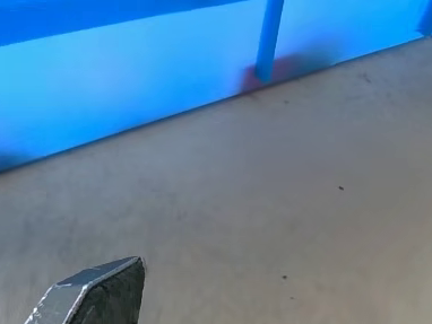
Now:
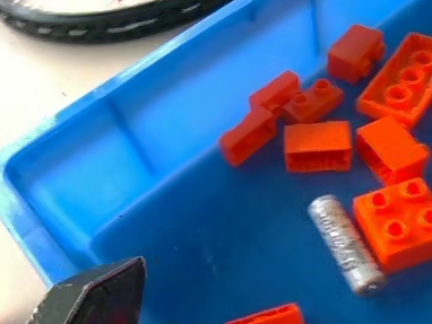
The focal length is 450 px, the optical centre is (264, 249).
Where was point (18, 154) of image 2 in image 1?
out of view
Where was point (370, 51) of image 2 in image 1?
out of view
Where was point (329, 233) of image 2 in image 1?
out of view
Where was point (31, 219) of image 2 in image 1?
out of view
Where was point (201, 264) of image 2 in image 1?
out of view
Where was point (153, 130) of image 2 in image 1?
out of view
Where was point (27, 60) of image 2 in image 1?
out of view
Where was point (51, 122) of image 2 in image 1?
out of view
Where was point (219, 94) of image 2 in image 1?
out of view
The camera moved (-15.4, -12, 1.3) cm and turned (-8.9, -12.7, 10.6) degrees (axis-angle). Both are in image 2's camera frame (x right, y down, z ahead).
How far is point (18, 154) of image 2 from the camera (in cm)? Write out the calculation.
In image 1: out of view, so can't triangulate
Depth by eye ≈ 17.2 cm
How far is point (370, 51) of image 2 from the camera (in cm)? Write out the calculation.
In image 1: out of view, so can't triangulate
Depth by eye ≈ 23.8 cm
